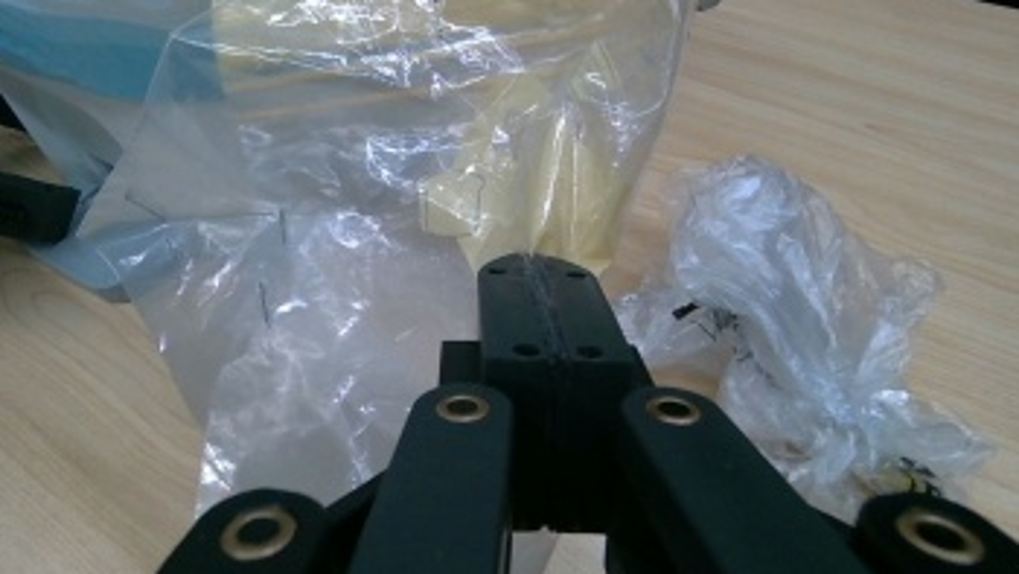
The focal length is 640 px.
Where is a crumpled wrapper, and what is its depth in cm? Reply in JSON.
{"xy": [796, 319], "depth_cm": 17.6}
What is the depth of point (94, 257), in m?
0.248
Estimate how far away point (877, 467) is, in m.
0.167
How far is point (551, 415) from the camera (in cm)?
8.3
